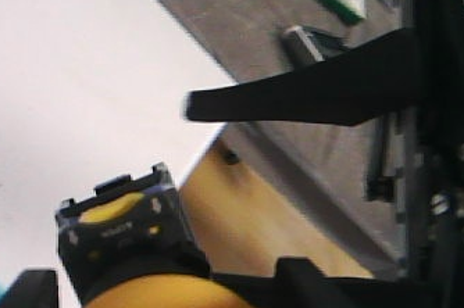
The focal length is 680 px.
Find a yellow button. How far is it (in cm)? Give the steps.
Pixel: (110, 211)
Endpoints: (82, 222), (142, 197)
Size in the image = sqrt((142 - 82)**2 + (222 - 197)**2) = 65 px
Physical size ~ 1.3 cm
Depth = focal length * physical size / size in the image = 680 * 1.3 / 65 = 13.6 cm
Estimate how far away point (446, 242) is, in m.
0.203
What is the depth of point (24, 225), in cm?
64.8
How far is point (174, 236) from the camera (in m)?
0.131
